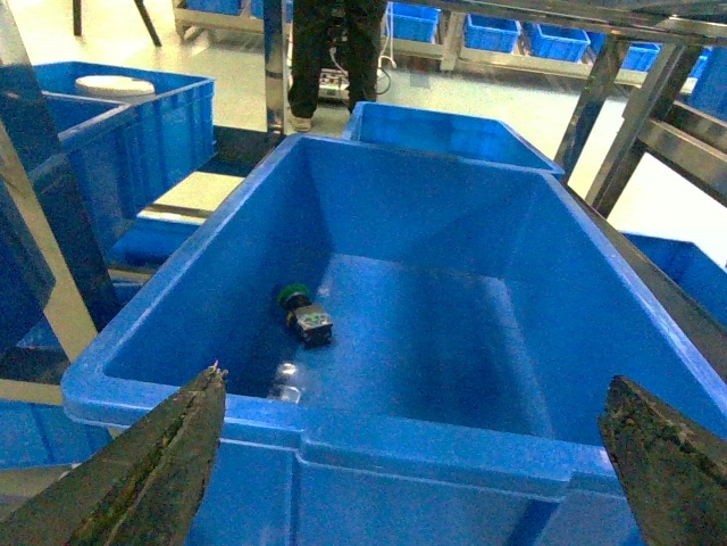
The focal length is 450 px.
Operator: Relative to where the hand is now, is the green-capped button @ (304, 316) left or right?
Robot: Pretty sure it's left.
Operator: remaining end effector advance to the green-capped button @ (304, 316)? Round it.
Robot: 33 cm.
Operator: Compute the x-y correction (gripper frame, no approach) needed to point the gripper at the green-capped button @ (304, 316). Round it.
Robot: The gripper should go 9 cm to the left and 21 cm down.
